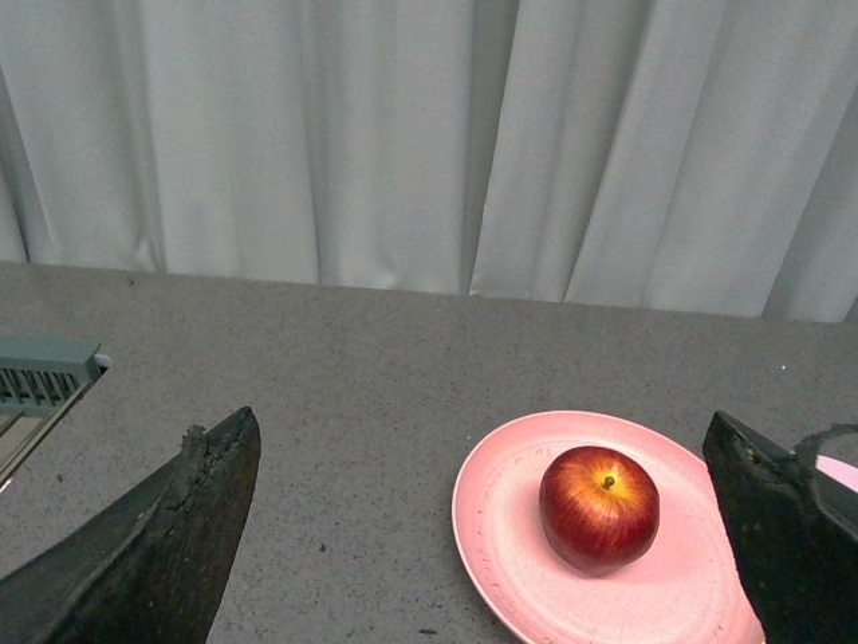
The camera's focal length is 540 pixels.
**Question:** If someone wants to set a spoon beside the apple on the same side as the gripper, which side, right or left, in the camera's view should they use?
**Answer:** left

**Question:** If I push the apple from its left side, will it move away from the centre or toward the centre of the photo?
**Answer:** away from the centre

